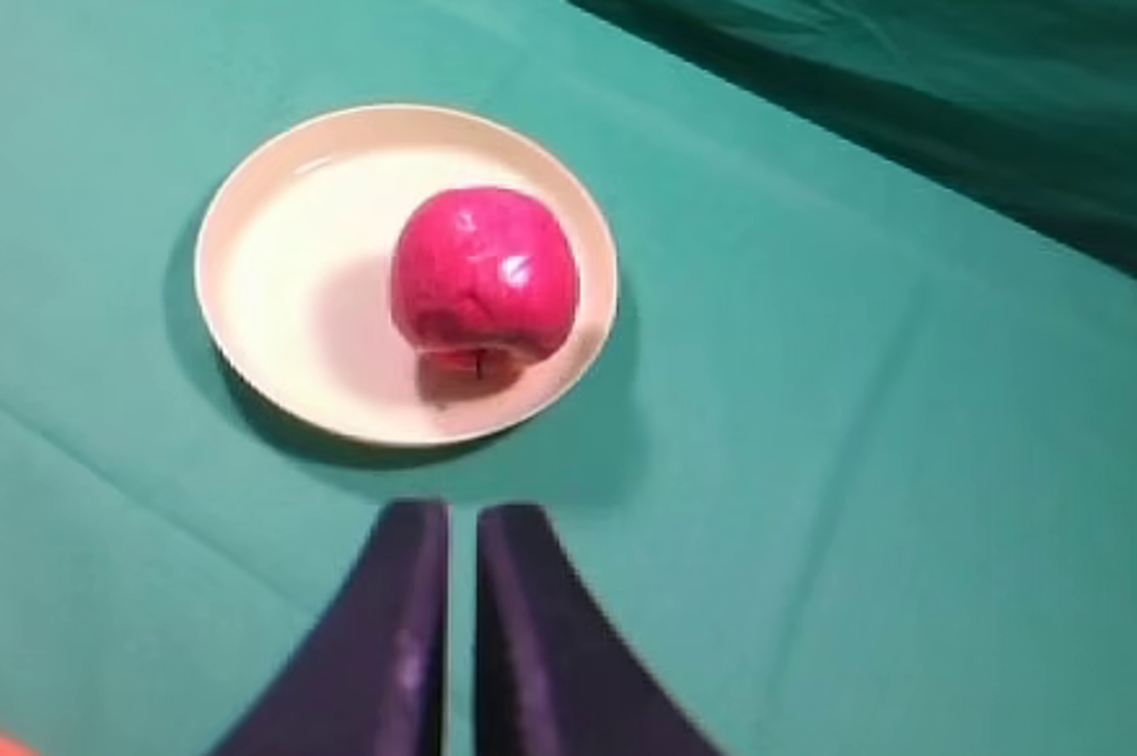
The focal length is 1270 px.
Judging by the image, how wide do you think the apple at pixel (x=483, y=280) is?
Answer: about 7.3 cm
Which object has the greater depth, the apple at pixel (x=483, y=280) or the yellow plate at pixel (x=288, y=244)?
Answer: the yellow plate
